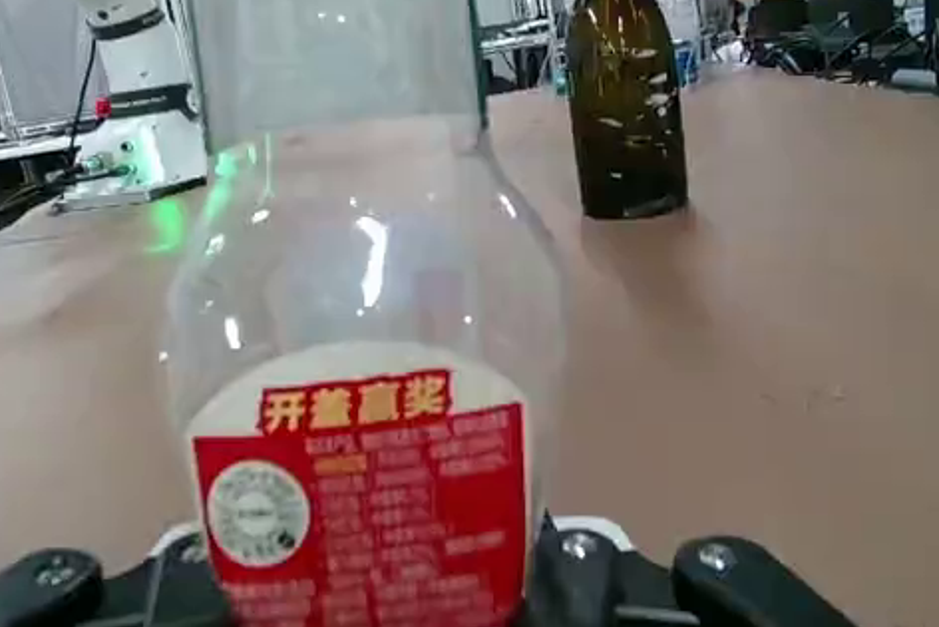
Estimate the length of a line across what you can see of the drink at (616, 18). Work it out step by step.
True size ≈ 6.7 cm
Opposite edges: (572, 23), (661, 15)
Apparent size = √((661 - 572)² + (23 - 15)²) = 89 px
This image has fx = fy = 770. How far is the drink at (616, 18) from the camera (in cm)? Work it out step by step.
Distance from the camera = focal length · true size / apparent size = 770 · 6.7 / 89 = 58.0 cm
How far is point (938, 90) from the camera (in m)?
0.896
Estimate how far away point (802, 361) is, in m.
0.335
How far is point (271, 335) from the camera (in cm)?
9.4
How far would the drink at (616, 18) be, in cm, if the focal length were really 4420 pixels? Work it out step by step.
Distance from the camera = focal length · true size / apparent size = 4420 · 6.7 / 89 = 332.7 cm
